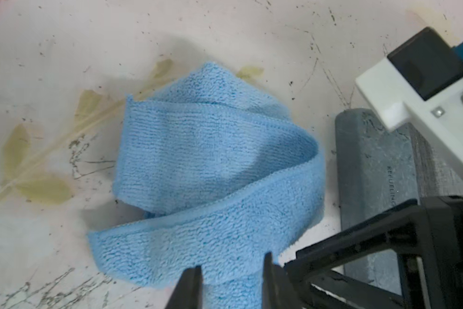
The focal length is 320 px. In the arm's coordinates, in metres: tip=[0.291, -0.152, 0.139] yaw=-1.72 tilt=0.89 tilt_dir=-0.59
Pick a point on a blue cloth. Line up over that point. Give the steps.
Blue cloth: pixel (222, 169)
Spot straight below the gripper: (160, 257)
Error right in the image ~ 0.029 m
Error up in the image ~ 0.043 m
Image right, in the arm's axes = (cos(yaw), sin(yaw)) = (cos(-1.72), sin(-1.72)) = (-0.149, -0.989)
Image up, in the arm's axes = (-sin(yaw), cos(yaw)) = (0.989, -0.149)
Move = error right * image right + error up * image up = 0.029 * (-0.149, -0.989) + 0.043 * (0.989, -0.149) = (0.038, -0.035) m
Goal = tip + move = (0.291, -0.152) + (0.038, -0.035) = (0.329, -0.187) m
Distance to move = sqrt(0.038**2 + (-0.035)**2) = 0.052 m
Lined up to begin with (within 0.02 m)? 0.052 >= 0.02, so no
